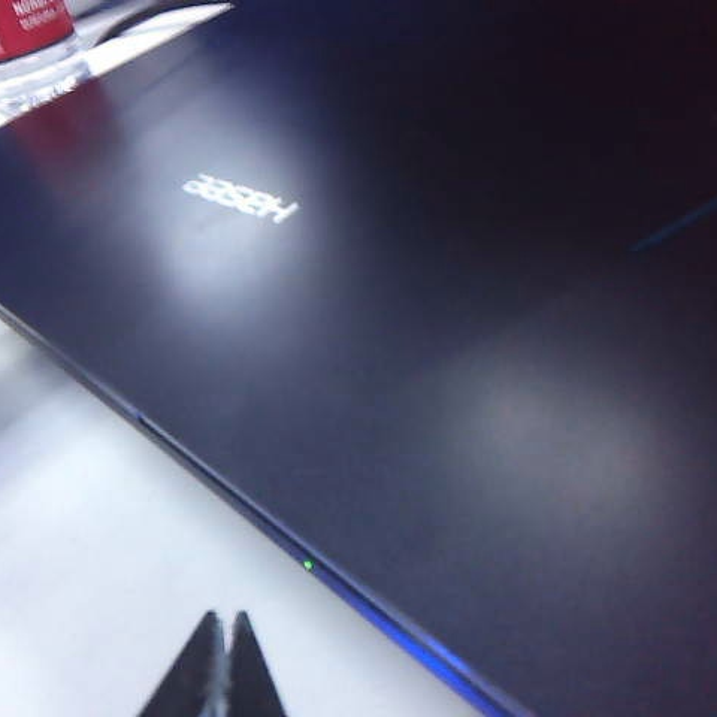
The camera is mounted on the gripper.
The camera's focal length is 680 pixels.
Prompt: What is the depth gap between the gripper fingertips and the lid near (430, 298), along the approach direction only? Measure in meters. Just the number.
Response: 0.087

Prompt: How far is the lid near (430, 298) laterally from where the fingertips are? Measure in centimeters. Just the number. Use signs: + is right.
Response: 4.2

